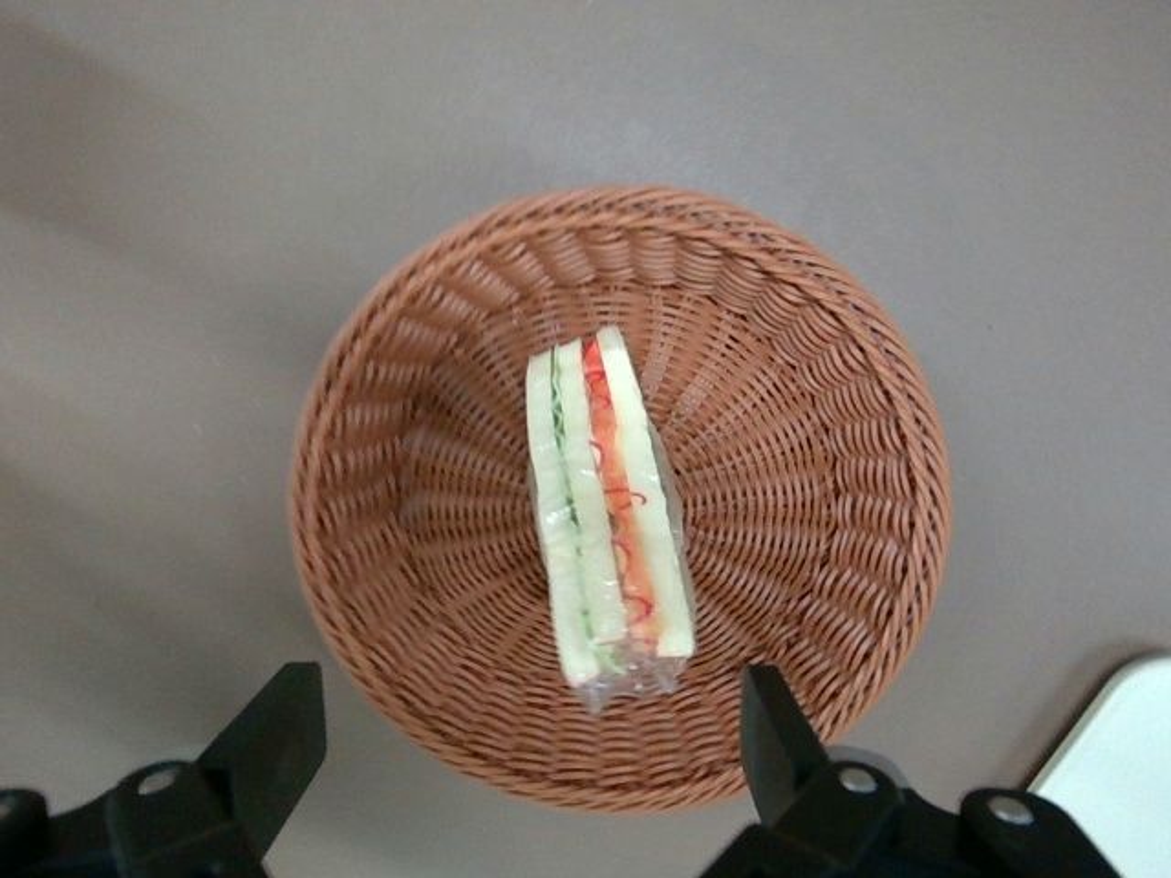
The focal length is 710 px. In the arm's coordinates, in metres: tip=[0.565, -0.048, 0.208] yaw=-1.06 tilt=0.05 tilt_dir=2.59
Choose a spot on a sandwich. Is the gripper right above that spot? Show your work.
Sandwich: at (608, 516)
Spot straight below the gripper: (570, 531)
Error right in the picture ~ 0.015 m
Error up in the picture ~ 0.006 m
Picture right, in the arm's axes = (cos(yaw), sin(yaw)) = (cos(-1.06), sin(-1.06)) = (0.489, -0.872)
Picture up, in the arm's axes = (-sin(yaw), cos(yaw)) = (0.872, 0.489)
Move = error right * picture right + error up * picture up = 0.015 * (0.489, -0.872) + 0.006 * (0.872, 0.489) = (0.013, -0.010) m
New position = tip + move = (0.565, -0.048) + (0.013, -0.010) = (0.578, -0.058) m
Length of the move = sqrt(0.013**2 + (-0.010)**2) = 0.016 m
Lined up (within 0.02 m)? 0.016 < 0.02, so yes
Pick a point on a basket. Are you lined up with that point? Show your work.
Basket: at (805, 531)
Spot straight below the gripper: (570, 531)
Error right in the picture ~ 0.112 m
Error up in the picture ~ -0.027 m
Picture right, in the arm's axes = (cos(yaw), sin(yaw)) = (cos(-1.06), sin(-1.06)) = (0.489, -0.872)
Picture up, in the arm's axes = (-sin(yaw), cos(yaw)) = (0.872, 0.489)
Move = error right * picture right + error up * picture up = 0.112 * (0.489, -0.872) + (-0.027) * (0.872, 0.489) = (0.031, -0.111) m
New position = tip + move = (0.565, -0.048) + (0.031, -0.111) = (0.596, -0.159) m
Length of the move = sqrt(0.031**2 + (-0.111)**2) = 0.115 m
Lined up (within 0.02 m)? 0.115 >= 0.02, so no
